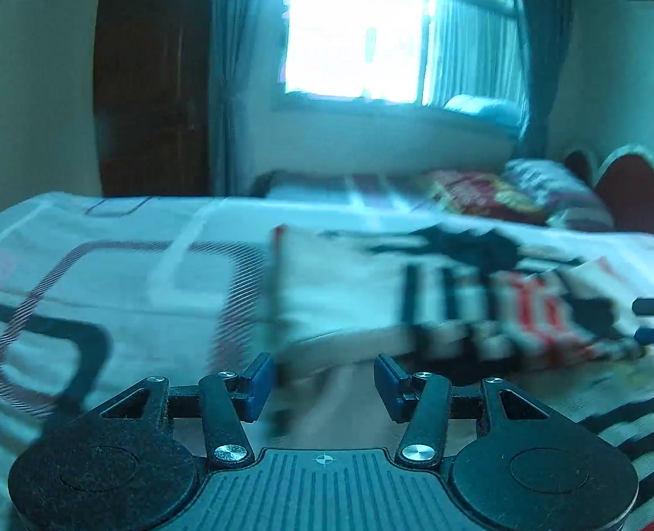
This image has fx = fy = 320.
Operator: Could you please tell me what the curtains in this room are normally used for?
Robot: They are normally used to block light and give privacy at a window.
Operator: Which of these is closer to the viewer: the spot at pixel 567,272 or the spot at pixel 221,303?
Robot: the spot at pixel 221,303
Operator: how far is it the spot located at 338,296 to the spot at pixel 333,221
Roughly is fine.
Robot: 185 mm
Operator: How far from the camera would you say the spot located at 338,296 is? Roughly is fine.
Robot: 245 mm
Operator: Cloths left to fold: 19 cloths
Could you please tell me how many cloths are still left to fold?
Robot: There are 19 cloths left to fold.
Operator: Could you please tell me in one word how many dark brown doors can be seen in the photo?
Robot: One
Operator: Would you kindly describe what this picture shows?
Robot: A two-fingered gripper is held over a bed with a patterned cover and a blurry striped cloth, with pillows and a bright curtained window in the background.
